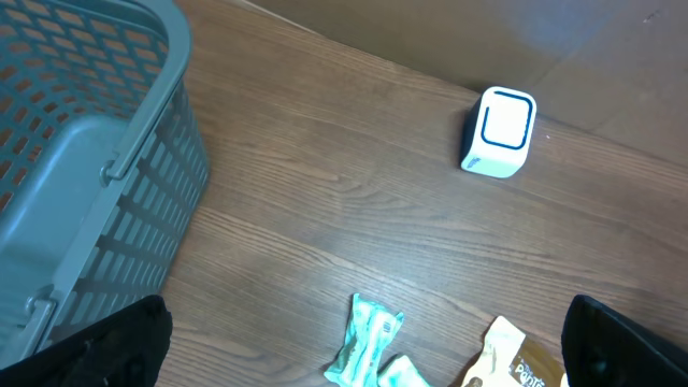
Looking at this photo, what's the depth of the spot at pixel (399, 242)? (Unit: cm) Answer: 54 centimeters.
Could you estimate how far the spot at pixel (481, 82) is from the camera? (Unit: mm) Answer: 634 millimeters.
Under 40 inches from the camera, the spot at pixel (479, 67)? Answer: Yes.
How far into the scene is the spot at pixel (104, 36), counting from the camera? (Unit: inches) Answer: 14 inches.
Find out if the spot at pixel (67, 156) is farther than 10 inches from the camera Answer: Yes.
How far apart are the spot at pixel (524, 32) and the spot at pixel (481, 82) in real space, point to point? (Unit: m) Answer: 0.13 meters.
